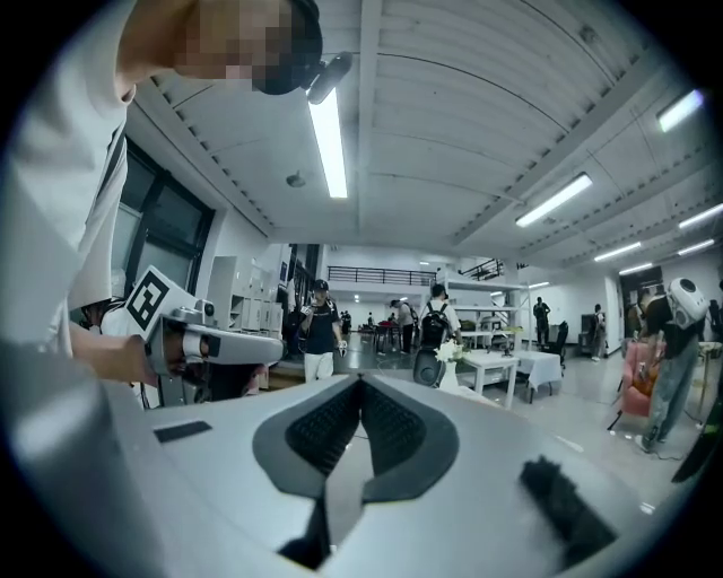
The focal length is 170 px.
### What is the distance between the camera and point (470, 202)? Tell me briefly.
Along the camera's viewing axis, point (470, 202) is 2.12m out.

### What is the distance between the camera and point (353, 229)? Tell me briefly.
Along the camera's viewing axis, point (353, 229) is 3.13m out.

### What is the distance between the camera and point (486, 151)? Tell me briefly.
Along the camera's viewing axis, point (486, 151) is 1.26m out.

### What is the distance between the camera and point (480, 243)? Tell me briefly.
Along the camera's viewing axis, point (480, 243) is 3.23m out.

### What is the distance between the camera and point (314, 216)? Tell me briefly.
Along the camera's viewing axis, point (314, 216) is 2.76m out.

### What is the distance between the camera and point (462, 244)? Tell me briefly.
Along the camera's viewing axis, point (462, 244) is 3.20m out.

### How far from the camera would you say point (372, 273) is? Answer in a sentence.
As far as I can tell, point (372, 273) is 4.55m from the camera.

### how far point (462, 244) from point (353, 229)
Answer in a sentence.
The segment joining point (462, 244) and point (353, 229) has a length of 2.28m.

